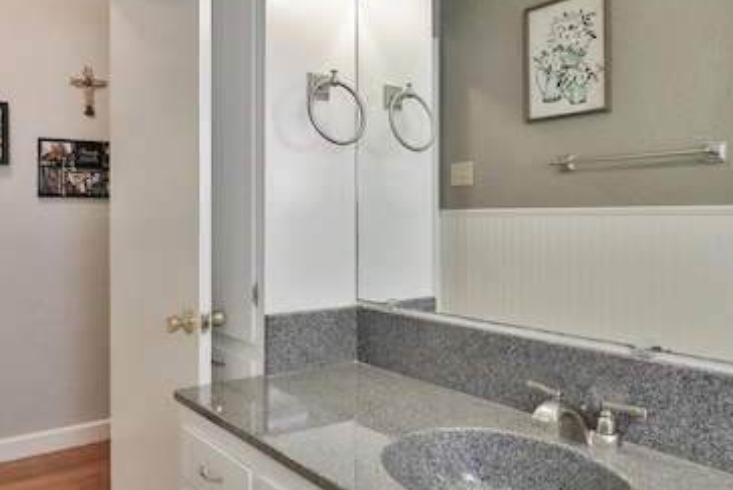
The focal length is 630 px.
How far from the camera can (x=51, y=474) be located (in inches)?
115

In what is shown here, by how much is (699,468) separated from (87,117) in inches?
122

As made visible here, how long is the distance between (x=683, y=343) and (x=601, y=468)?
0.27m

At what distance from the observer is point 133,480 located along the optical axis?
207 cm

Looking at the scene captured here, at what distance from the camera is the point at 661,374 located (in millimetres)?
1122

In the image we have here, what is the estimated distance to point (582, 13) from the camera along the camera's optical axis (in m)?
1.30

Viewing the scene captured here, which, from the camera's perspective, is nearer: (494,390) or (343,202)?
(494,390)

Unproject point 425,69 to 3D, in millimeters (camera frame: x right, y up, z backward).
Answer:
(160, 472, -1659)

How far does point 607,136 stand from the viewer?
49.6 inches

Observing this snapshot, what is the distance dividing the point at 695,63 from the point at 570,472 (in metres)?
0.77

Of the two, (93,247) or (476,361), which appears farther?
(93,247)

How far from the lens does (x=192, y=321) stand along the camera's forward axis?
163 cm

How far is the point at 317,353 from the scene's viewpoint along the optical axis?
1738 mm

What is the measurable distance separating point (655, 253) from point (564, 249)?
196 mm

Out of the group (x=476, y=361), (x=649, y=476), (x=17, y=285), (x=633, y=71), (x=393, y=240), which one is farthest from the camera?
(x=17, y=285)

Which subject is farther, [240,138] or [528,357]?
[240,138]

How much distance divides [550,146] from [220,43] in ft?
3.32

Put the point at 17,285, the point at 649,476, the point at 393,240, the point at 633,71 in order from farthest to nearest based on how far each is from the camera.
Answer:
1. the point at 17,285
2. the point at 393,240
3. the point at 633,71
4. the point at 649,476

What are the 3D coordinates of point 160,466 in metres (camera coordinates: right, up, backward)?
(-0.60, -0.65, -1.88)

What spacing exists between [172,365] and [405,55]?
107 cm

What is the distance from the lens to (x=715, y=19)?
3.55 feet

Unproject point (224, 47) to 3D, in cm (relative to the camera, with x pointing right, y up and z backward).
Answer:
(-41, 57, -179)

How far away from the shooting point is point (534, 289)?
139 centimetres
